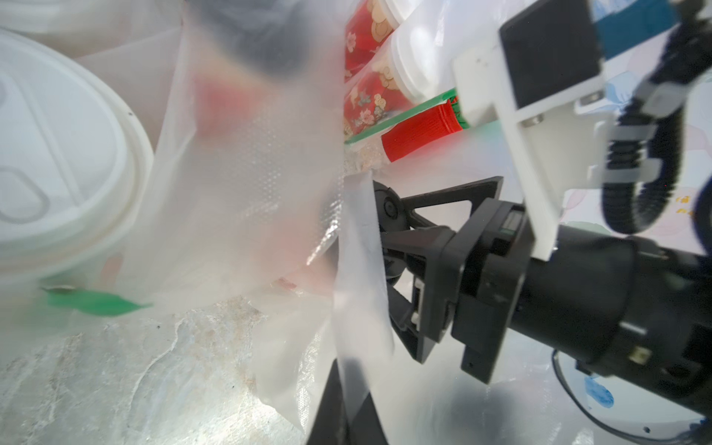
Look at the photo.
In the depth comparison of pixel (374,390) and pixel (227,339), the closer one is pixel (227,339).
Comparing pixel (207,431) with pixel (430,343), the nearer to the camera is pixel (430,343).
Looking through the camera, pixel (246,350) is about 0.278 m away.
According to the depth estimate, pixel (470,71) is 0.104 m from the camera.
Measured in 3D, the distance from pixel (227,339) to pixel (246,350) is 0.024 m.
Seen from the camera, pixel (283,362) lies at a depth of 0.301 m.
